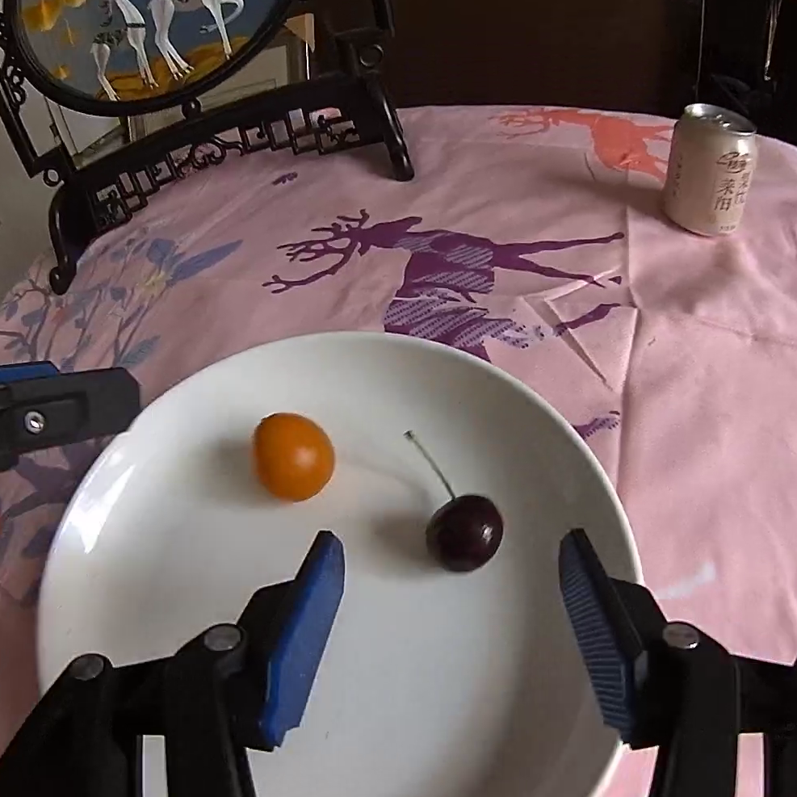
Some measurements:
A gripper closing on the dark cherry @ (463,535) needs an opening of about 3.0 cm.
When the dark cherry @ (463,535) and the drink can are compared by distance to the camera, the closer is the dark cherry.
Straight-line distance, the white oval plate @ (450,747) to the drink can @ (714,141): 36.7 cm.
From the lens, the white oval plate is about 14.9 cm away.
